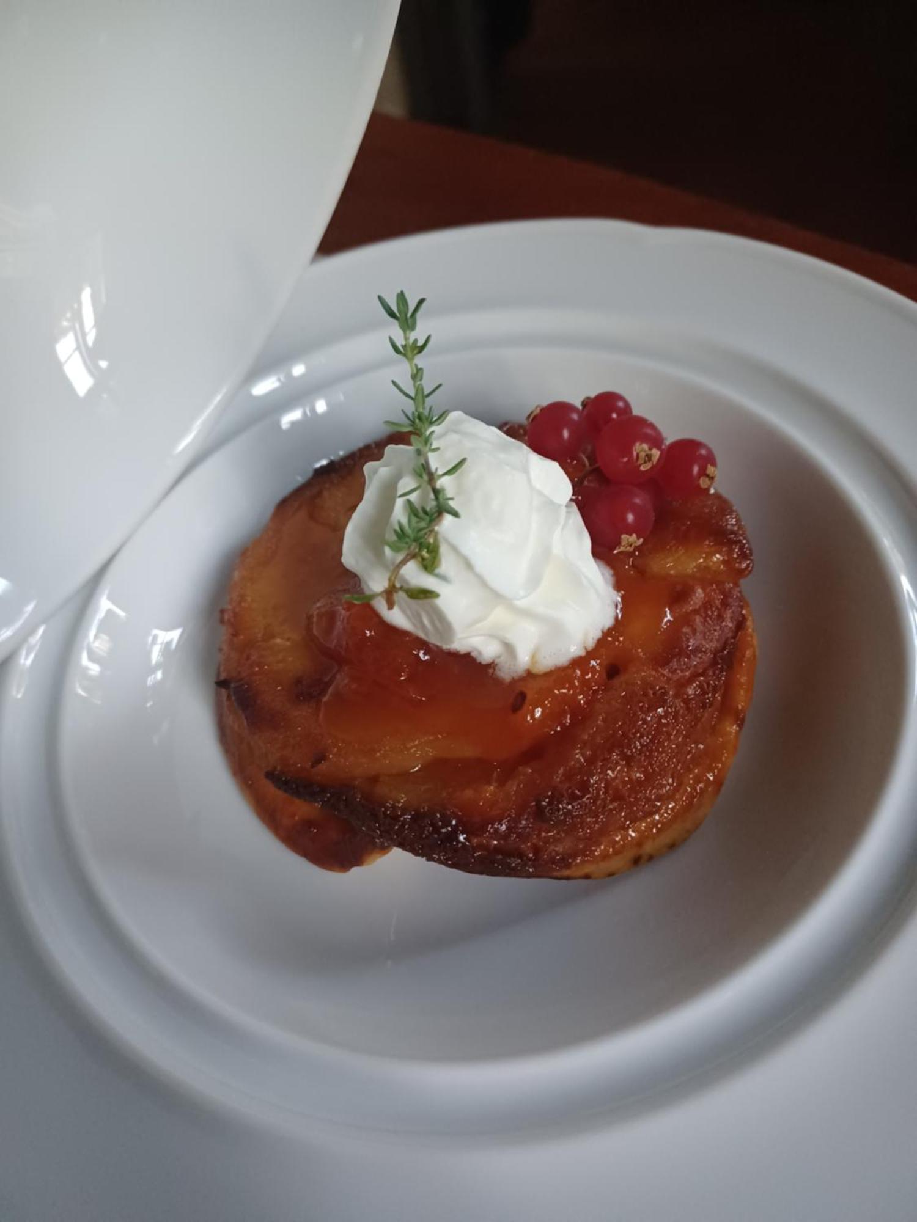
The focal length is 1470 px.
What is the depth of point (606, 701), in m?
0.272
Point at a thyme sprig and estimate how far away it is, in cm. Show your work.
Position in the image: (423, 468)
Edge pixels: (416, 597), (420, 297)
Span in the image = √((420 - 416)² + (597 - 297)²) = 300 px
Actual span ≈ 5.1 cm
Depth = focal length · actual span / span in the image = 1470 · 5.1 / 300 = 25.0 cm
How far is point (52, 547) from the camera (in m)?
0.245
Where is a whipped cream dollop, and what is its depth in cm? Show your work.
Position in the image: (489, 553)
Edge pixels: (381, 458), (592, 644)
Span in the image = √((592 - 381)² + (644 - 458)²) = 281 px
Actual span ≈ 5.0 cm
Depth = focal length · actual span / span in the image = 1470 · 5.0 / 281 = 26.2 cm
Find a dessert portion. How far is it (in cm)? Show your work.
Position in the image: (491, 646)
Edge pixels: (222, 720), (746, 573)
Span in the image = √((746 - 222)² + (720 - 573)²) = 544 px
Actual span ≈ 10.0 cm
Depth = focal length · actual span / span in the image = 1470 · 10.0 / 544 = 27.0 cm
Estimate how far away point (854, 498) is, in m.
0.285
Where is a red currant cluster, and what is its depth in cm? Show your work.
Position in the image: (620, 465)
Edge pixels: (534, 412), (681, 497)
Span in the image = √((681 - 534)² + (497 - 412)²) = 170 px
Actual span ≈ 3.4 cm
Depth = focal length · actual span / span in the image = 1470 · 3.4 / 170 = 29.4 cm
